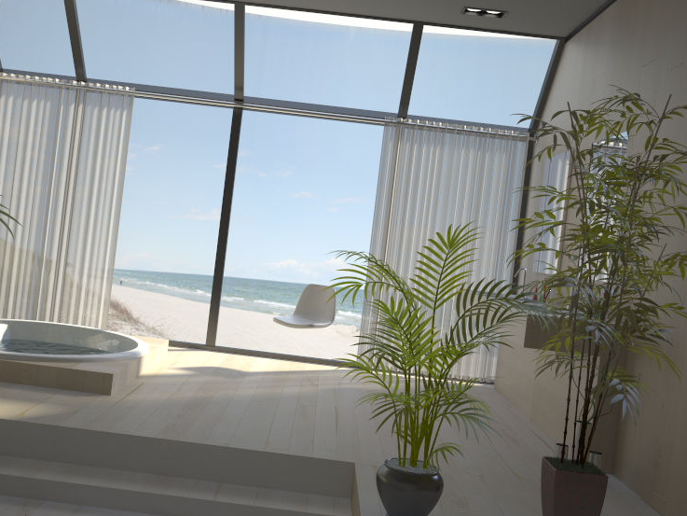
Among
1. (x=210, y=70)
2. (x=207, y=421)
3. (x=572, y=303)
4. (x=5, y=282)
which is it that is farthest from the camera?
(x=210, y=70)

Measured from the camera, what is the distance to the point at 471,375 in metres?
6.87

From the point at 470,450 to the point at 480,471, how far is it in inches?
16.8

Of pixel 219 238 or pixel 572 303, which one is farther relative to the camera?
pixel 219 238

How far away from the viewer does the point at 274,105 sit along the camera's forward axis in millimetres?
6855

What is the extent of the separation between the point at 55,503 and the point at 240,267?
13.5 meters

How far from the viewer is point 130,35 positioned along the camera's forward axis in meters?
16.2

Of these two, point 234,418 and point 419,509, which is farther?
point 234,418

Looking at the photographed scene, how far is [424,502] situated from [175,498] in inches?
46.9

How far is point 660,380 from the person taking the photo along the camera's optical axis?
390 cm

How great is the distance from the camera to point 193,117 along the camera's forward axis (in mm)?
16773

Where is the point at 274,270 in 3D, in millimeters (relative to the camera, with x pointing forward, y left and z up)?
(17172, 1443, -251)

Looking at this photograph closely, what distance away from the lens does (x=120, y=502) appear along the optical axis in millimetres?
3646

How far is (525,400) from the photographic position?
5.74 meters

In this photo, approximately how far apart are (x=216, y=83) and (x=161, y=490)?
46.2ft

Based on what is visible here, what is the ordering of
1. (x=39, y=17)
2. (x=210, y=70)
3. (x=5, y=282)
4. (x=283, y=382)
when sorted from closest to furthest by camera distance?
(x=283, y=382)
(x=5, y=282)
(x=39, y=17)
(x=210, y=70)

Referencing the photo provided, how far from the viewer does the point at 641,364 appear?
414 cm

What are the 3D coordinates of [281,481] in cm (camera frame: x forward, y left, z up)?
(393, 30, -106)

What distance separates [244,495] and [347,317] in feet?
44.0

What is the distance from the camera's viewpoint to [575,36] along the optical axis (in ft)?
19.7

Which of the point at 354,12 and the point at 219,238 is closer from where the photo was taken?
the point at 354,12

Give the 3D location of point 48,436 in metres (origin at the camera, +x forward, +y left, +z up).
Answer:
(3.90, 1.41, -0.85)

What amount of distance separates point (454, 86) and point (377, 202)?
1073cm
